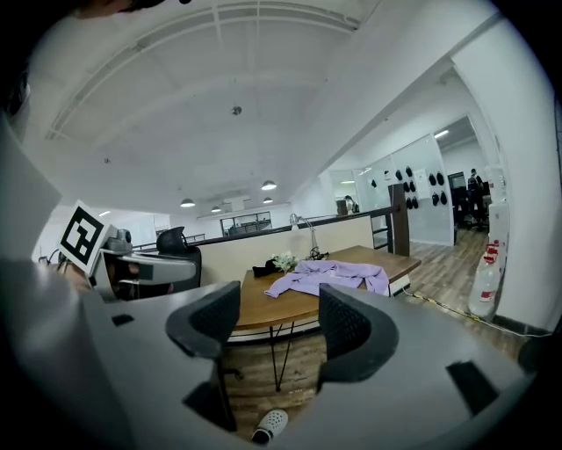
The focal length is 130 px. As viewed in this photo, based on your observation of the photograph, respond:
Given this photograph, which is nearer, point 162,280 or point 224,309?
point 224,309

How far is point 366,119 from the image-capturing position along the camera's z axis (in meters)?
1.355

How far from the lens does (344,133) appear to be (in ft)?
6.205

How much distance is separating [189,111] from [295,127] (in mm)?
2639

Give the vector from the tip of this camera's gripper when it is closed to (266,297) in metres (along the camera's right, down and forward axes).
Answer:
(-0.061, 0.323, 0.472)

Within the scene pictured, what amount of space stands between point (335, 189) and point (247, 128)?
307.1 centimetres

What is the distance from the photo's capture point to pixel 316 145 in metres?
2.952

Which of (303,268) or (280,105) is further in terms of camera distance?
(280,105)

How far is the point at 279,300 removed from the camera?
54.1 centimetres

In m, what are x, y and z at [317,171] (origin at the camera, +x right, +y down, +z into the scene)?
(1.003, -1.293, 3.431)

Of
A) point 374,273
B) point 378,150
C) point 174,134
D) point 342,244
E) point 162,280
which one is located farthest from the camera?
point 378,150

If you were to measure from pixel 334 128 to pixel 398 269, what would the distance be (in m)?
2.569

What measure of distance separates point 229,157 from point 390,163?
15.734 feet

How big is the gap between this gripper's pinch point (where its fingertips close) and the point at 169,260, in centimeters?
14.1

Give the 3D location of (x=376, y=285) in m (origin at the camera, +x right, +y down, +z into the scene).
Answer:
(0.420, 0.291, 0.473)

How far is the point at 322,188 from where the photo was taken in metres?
3.817

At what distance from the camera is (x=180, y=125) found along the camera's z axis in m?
2.118

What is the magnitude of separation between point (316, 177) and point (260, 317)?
3926mm

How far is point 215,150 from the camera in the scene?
3.401 metres

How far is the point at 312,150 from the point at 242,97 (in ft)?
6.885

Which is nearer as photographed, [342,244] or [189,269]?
[189,269]

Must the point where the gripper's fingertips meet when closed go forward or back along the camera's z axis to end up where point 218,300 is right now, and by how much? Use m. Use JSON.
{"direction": "back", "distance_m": 0.045}

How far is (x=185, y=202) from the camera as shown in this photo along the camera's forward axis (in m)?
4.198

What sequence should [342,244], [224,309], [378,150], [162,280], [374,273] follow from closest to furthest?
1. [224,309]
2. [162,280]
3. [374,273]
4. [342,244]
5. [378,150]

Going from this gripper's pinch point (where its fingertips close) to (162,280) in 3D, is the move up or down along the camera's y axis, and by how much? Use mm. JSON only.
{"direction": "down", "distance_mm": 28}

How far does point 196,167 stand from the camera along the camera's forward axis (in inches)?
147.33

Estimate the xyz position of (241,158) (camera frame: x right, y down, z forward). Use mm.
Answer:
(-1284, -2004, 4071)
